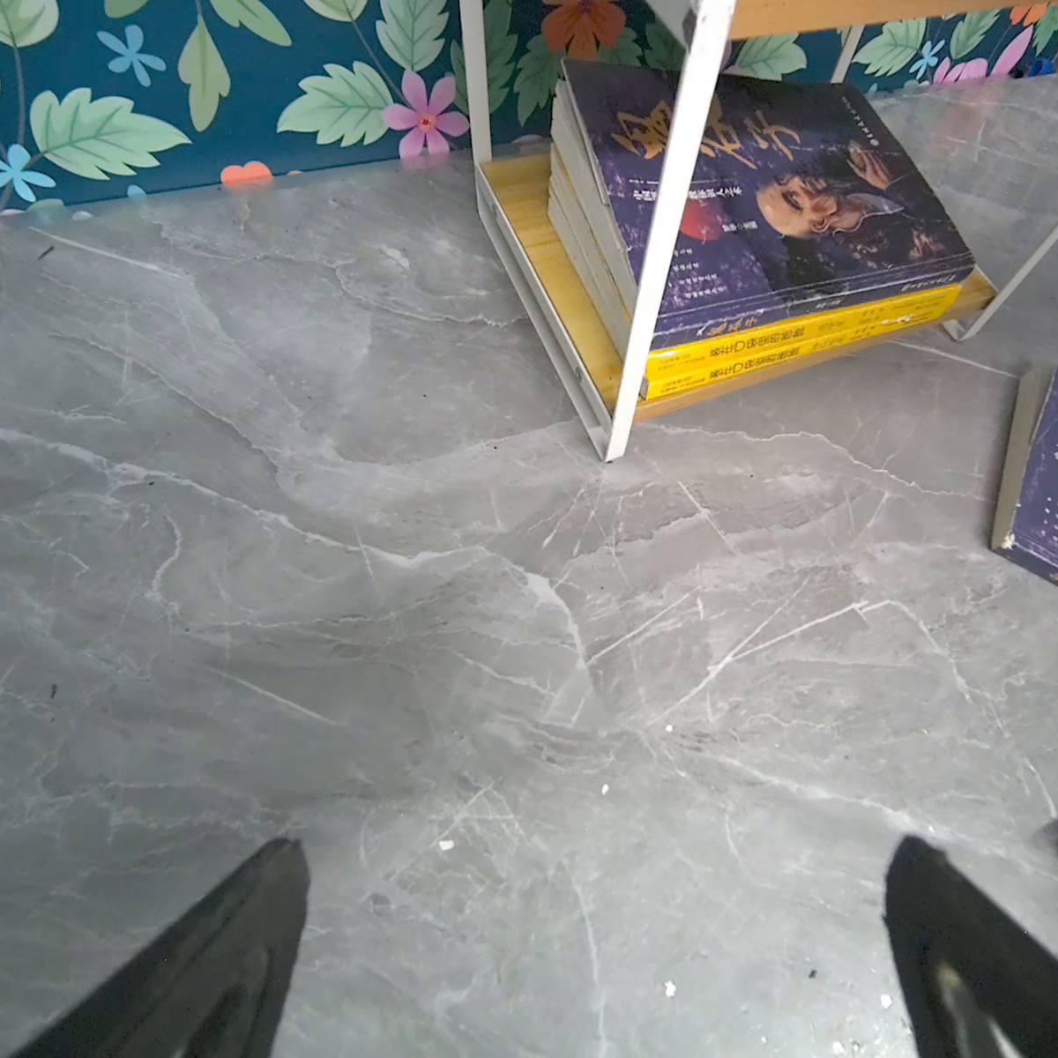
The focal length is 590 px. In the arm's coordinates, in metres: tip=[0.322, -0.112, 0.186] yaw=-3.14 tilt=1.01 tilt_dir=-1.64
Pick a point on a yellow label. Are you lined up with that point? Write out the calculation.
Yellow label: pixel (912, 310)
Spot straight below the gripper: (544, 900)
Gap right in the picture ≈ 0.203 m
Gap up in the picture ≈ 0.282 m
Picture right, in the arm's axes = (cos(yaw), sin(yaw)) = (cos(-3.14), sin(-3.14)) = (-1.000, -0.002)
Picture up, in the arm's axes = (-sin(yaw), cos(yaw)) = (0.002, -1.000)
Move = gap right × picture right + gap up × picture up = 0.203 × (-1.000, -0.002) + 0.282 × (0.002, -1.000) = (-0.202, -0.282) m
New position = tip + move = (0.322, -0.112) + (-0.202, -0.282) = (0.120, -0.394) m
Distance to move = √((-0.202)² + (-0.282)²) = 0.347 m
Lined up (within 0.02 m)? 0.347 ≥ 0.02, so no
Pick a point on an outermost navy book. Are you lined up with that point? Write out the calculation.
Outermost navy book: pixel (819, 226)
Spot straight below the gripper: (544, 900)
Gap right in the picture ≈ 0.134 m
Gap up in the picture ≈ 0.301 m
Picture right, in the arm's axes = (cos(yaw), sin(yaw)) = (cos(-3.14), sin(-3.14)) = (-1.000, -0.002)
Picture up, in the arm's axes = (-sin(yaw), cos(yaw)) = (0.002, -1.000)
Move = gap right × picture right + gap up × picture up = 0.134 × (-1.000, -0.002) + 0.301 × (0.002, -1.000) = (-0.133, -0.301) m
New position = tip + move = (0.322, -0.112) + (-0.133, -0.301) = (0.189, -0.413) m
Distance to move = √((-0.133)² + (-0.301)²) = 0.329 m
Lined up (within 0.02 m)? 0.329 ≥ 0.02, so no
